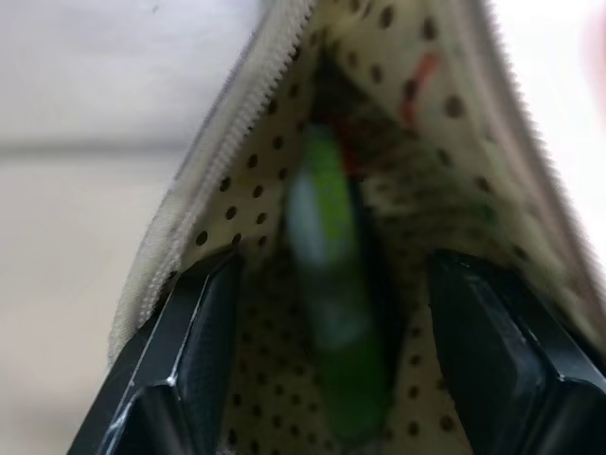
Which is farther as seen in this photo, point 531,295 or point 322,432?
point 322,432

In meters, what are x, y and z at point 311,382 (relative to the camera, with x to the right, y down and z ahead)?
(0.004, 0.049, 0.117)

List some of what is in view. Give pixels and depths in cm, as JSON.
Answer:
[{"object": "green-ended highlighter", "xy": [331, 284], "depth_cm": 11.3}]

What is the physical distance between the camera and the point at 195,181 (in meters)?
0.076

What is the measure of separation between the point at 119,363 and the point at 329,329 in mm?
65

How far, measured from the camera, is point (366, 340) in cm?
11.2

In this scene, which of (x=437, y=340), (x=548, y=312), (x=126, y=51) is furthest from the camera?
(x=126, y=51)

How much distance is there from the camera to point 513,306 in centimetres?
6.7

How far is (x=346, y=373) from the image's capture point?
0.368ft

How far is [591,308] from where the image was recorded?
6.1 cm

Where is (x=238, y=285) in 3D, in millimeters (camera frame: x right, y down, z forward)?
(-15, 15, 94)

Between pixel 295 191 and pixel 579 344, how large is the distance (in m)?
0.076

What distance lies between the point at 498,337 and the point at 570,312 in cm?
1.3

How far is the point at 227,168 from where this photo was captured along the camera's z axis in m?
0.085

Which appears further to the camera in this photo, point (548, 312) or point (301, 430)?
point (301, 430)

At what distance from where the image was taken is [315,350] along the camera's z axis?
114mm

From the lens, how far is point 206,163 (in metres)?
0.076
